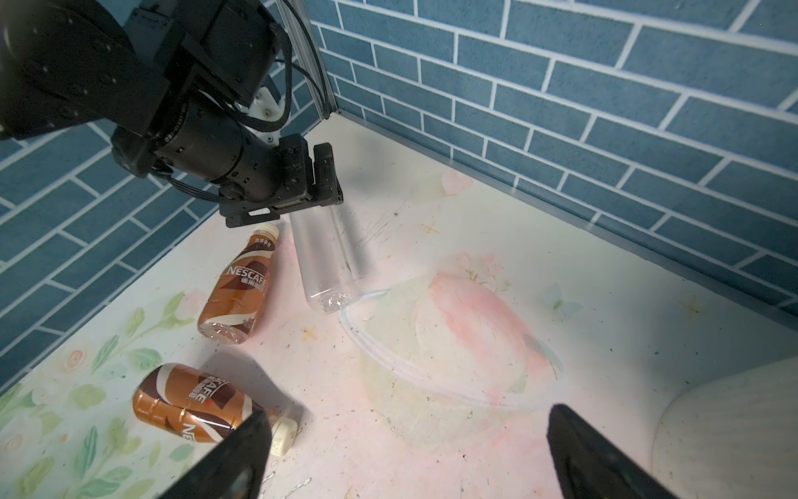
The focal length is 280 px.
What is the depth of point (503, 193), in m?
0.45
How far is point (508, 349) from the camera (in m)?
0.34
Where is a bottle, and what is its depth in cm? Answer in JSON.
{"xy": [225, 321], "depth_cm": 32.6}
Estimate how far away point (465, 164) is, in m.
0.50
